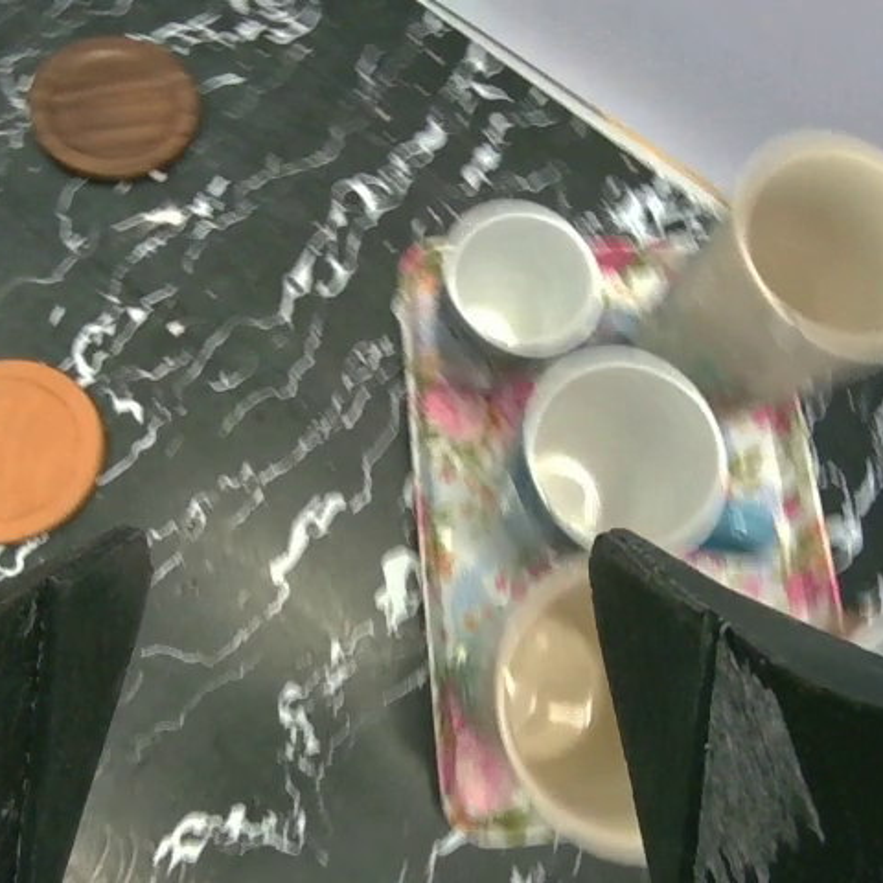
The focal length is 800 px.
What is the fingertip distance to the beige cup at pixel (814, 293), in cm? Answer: 29.9 centimetres
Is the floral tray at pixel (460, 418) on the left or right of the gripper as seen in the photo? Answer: right
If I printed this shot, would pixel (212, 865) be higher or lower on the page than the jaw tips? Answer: lower
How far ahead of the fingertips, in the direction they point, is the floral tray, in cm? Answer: 19.6 centimetres
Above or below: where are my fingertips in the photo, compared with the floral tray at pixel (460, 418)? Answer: below
